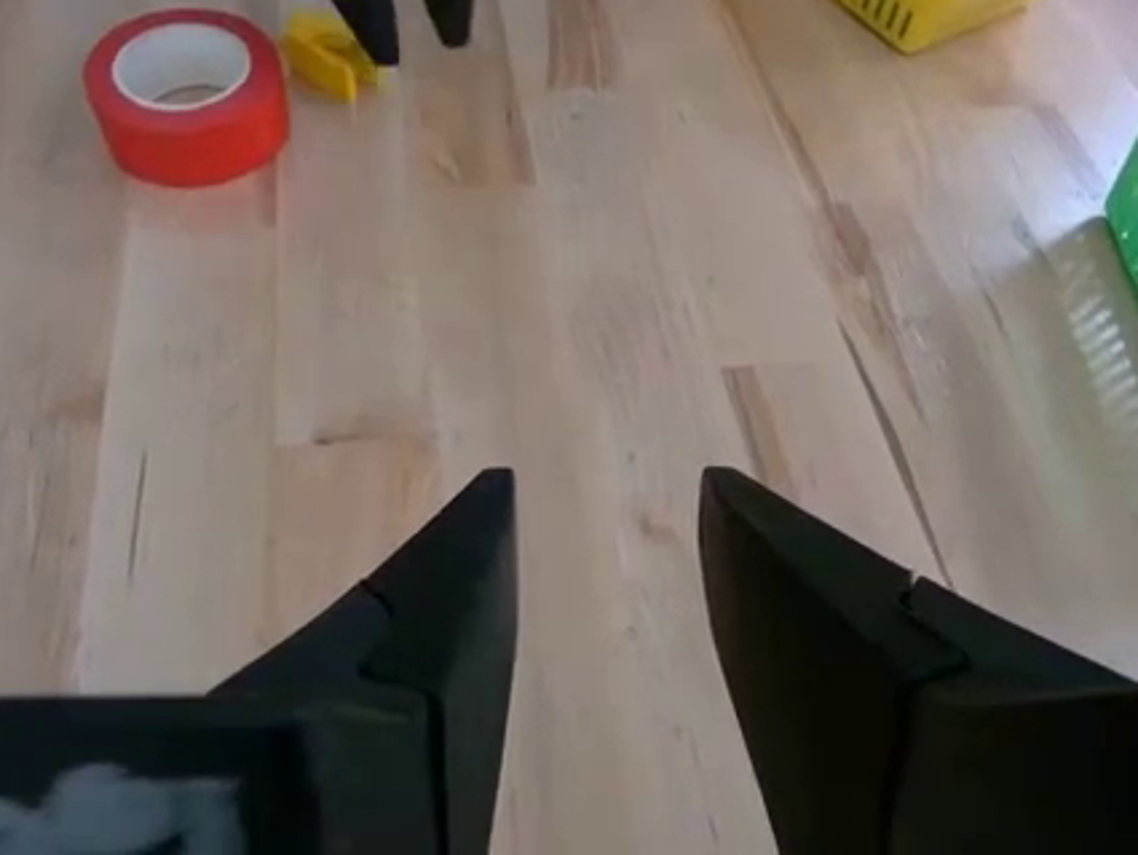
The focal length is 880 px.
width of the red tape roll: 58 millimeters.
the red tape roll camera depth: 293 millimeters.
